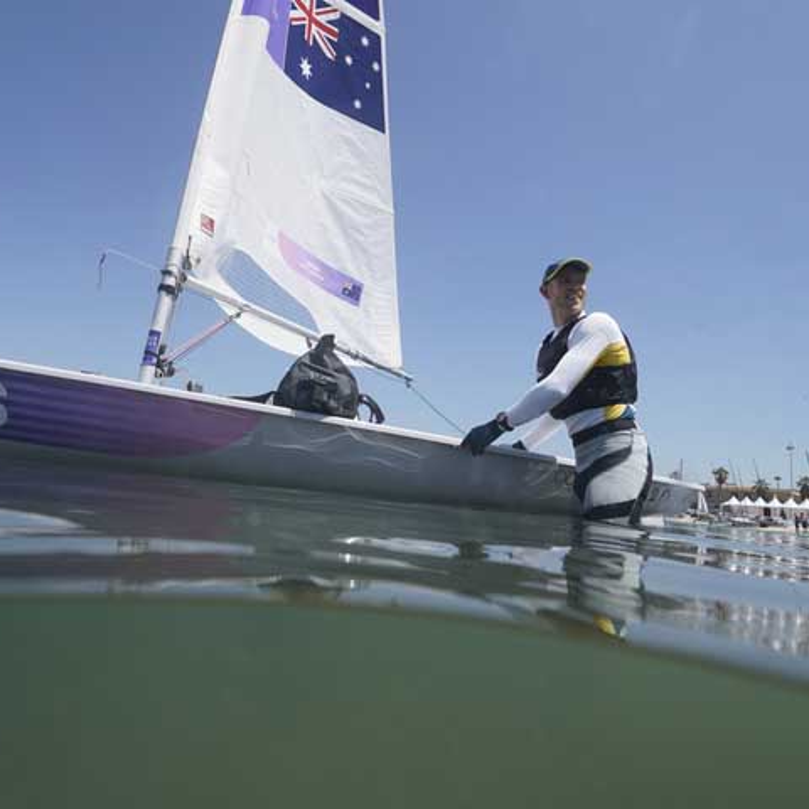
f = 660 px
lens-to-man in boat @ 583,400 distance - 2.61 m.
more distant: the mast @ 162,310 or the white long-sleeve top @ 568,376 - The mast.
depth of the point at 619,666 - 0.87 m.
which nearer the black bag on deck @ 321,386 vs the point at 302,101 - The black bag on deck @ 321,386.
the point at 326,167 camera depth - 4.34 m.
